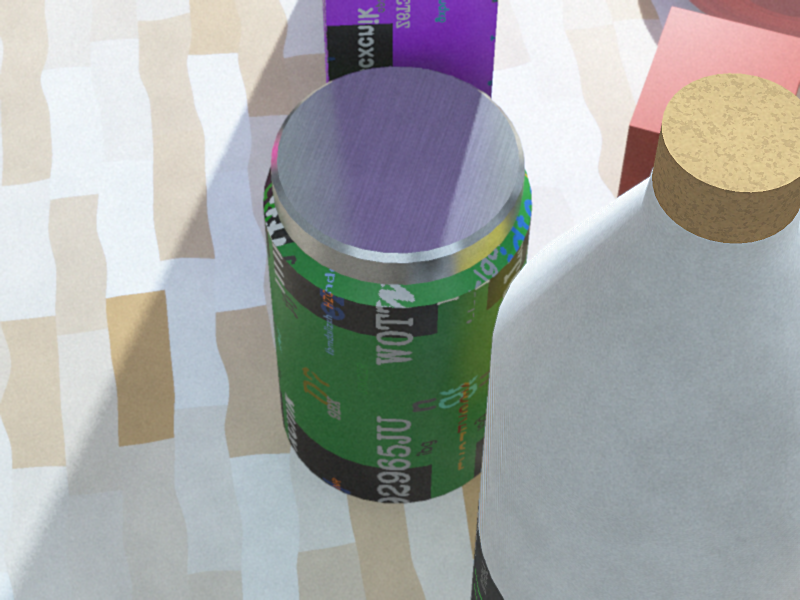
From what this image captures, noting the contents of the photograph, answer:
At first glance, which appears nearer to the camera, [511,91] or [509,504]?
[509,504]

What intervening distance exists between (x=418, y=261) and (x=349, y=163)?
4.1 centimetres

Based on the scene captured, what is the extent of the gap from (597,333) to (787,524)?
62 millimetres

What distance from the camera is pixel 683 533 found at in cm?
39.1

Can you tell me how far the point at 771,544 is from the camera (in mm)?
402

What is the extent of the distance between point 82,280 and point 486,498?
0.305 metres

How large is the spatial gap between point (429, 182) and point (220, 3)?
278 millimetres

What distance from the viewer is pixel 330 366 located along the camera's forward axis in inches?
23.16

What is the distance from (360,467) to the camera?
63.3 cm

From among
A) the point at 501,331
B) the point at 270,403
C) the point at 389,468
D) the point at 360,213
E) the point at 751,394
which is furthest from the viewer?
the point at 270,403

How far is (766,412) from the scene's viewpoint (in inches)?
14.89

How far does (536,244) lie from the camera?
72.5 cm

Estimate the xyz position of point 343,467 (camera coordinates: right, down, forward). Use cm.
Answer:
(-2.0, 5.8, 63.7)

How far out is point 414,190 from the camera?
1.810 ft

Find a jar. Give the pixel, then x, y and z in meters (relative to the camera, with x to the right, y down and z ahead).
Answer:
[392,276], at (-0.002, -0.007, 0.544)

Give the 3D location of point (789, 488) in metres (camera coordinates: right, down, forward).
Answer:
(0.083, 0.040, 0.389)

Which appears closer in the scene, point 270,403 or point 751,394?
point 751,394

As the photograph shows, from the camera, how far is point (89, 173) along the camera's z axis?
745mm
